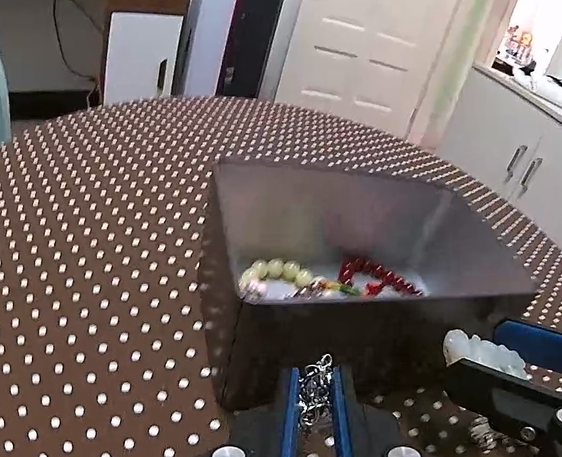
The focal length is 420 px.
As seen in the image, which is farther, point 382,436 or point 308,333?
point 308,333

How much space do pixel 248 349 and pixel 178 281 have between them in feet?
0.307

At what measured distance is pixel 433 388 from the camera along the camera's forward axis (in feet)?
0.640

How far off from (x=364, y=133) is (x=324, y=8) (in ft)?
5.747

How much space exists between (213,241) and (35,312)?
0.101 metres

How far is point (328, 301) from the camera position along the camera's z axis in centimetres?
13.2

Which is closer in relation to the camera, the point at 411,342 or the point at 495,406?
the point at 495,406

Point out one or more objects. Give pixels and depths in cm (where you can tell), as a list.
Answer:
- silver chain (315, 387)
- round table (43, 277): 20.1 cm

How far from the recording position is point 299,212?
226mm

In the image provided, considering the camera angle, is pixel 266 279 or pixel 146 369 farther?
pixel 266 279

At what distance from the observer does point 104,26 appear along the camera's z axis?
1.286m

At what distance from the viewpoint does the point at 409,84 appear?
2245mm

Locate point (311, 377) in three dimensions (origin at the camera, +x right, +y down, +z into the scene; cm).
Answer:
(1.0, 4.8, 12.8)

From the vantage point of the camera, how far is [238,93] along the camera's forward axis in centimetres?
173.9

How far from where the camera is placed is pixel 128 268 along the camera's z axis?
0.219m

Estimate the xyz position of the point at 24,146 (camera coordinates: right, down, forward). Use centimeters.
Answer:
(-21.8, -7.5, 30.2)

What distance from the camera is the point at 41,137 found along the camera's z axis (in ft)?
1.043

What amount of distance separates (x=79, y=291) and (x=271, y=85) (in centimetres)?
216.2
